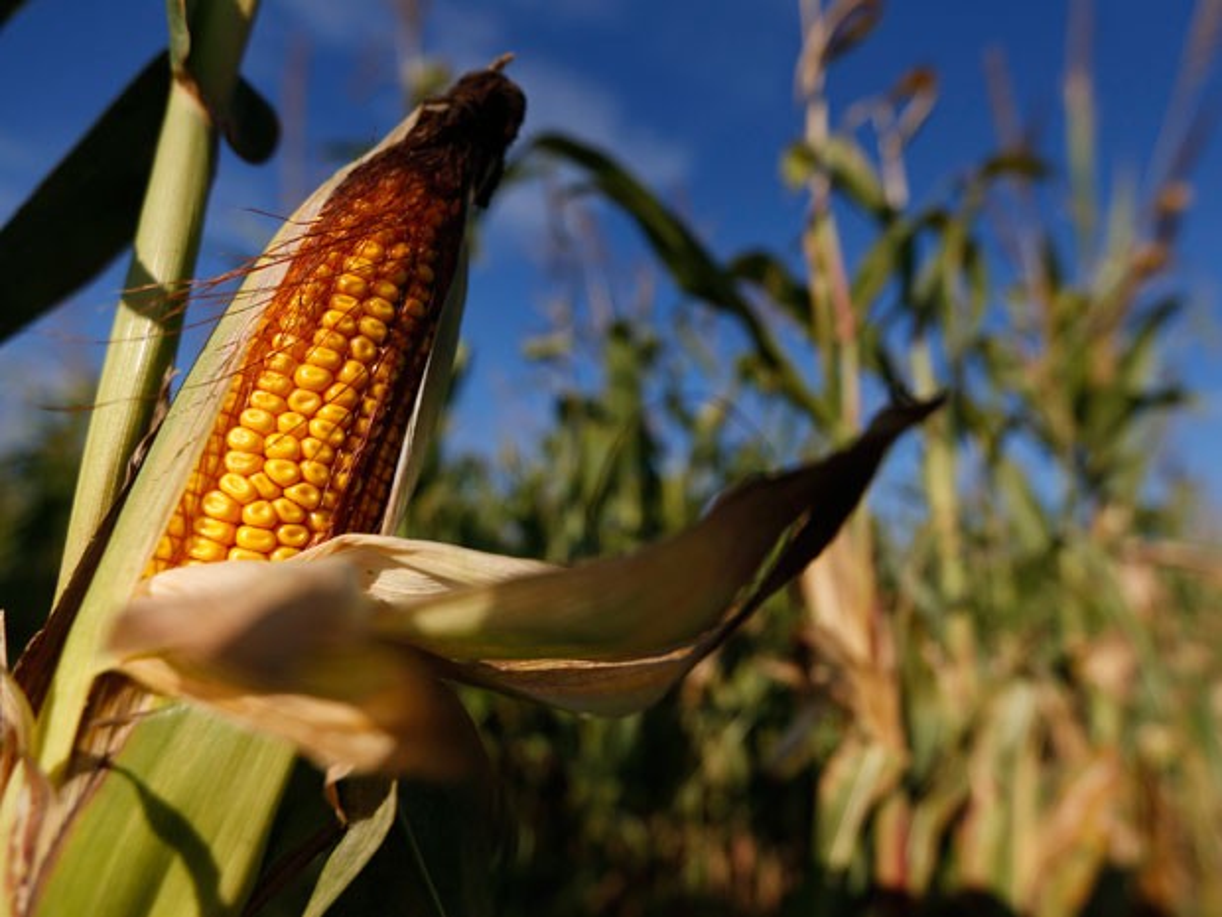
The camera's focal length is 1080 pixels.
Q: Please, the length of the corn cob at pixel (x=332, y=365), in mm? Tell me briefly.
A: It measures roughly 209 mm.
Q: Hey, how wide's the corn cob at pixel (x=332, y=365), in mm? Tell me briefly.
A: Looks like 42 mm.
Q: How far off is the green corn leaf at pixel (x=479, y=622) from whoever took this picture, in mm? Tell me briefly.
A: Close to 208 mm.
